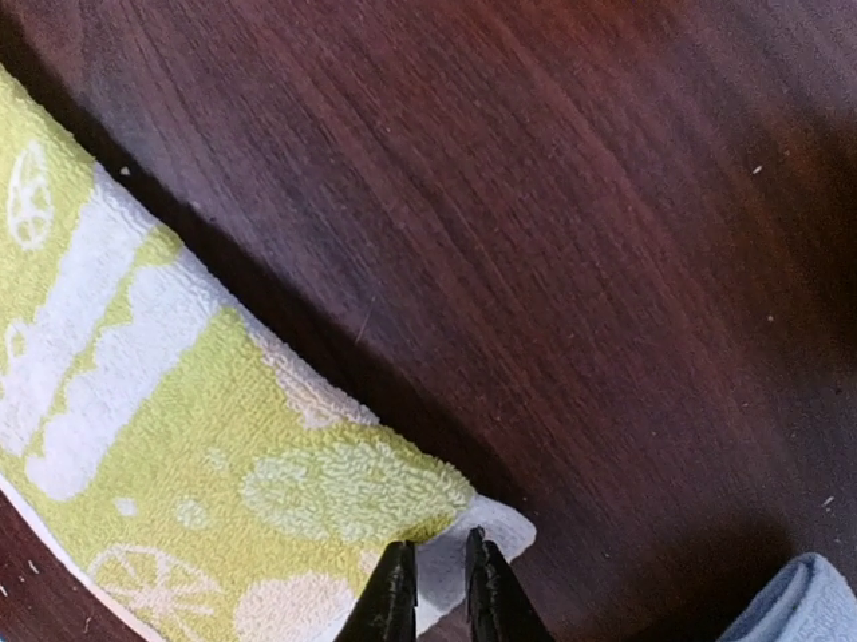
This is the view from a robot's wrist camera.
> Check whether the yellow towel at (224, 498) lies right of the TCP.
No.
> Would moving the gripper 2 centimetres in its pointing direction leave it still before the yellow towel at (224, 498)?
No.
